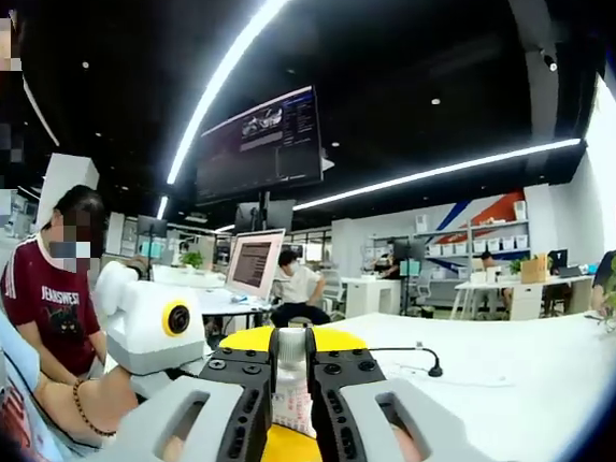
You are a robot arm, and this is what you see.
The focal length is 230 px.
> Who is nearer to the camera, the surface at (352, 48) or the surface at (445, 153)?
surface at (352, 48)
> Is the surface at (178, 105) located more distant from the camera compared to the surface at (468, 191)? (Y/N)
N
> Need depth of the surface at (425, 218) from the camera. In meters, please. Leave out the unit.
4.85
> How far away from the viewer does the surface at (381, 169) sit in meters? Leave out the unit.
3.86
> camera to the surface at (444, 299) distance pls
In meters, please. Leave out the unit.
4.14
